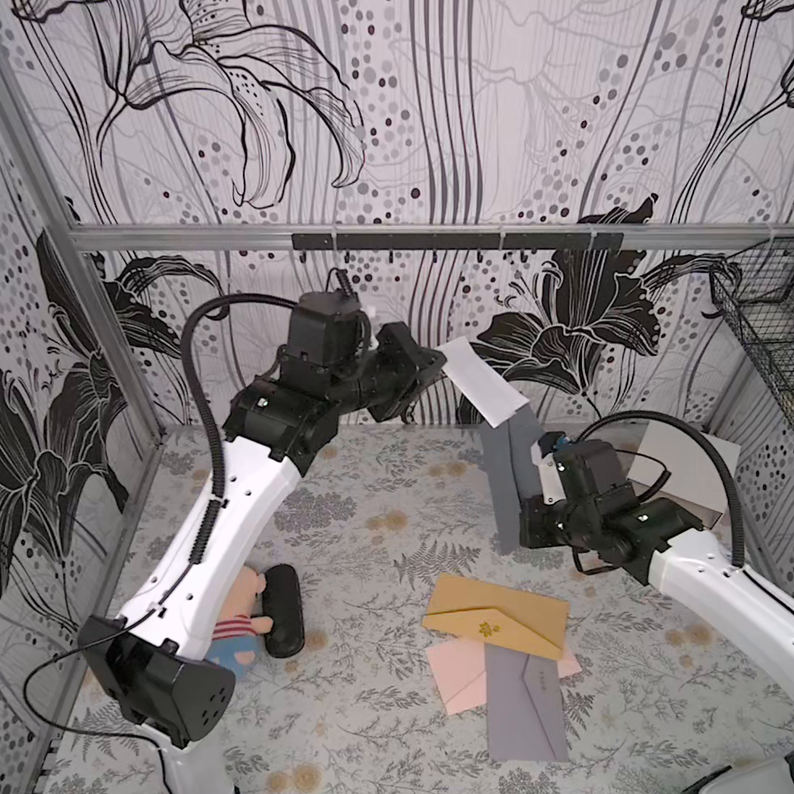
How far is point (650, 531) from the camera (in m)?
0.586
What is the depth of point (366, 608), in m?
0.973
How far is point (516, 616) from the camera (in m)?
0.922
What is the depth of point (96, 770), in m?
0.821
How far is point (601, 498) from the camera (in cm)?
62.9
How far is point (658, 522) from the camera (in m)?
0.587
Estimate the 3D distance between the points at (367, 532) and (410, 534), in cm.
7.9
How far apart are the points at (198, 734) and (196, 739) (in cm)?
0.6
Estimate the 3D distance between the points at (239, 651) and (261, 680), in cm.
6.5
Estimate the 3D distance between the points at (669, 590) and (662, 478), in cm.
17.1
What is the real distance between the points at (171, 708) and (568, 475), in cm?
45.1
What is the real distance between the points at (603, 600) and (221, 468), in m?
0.724
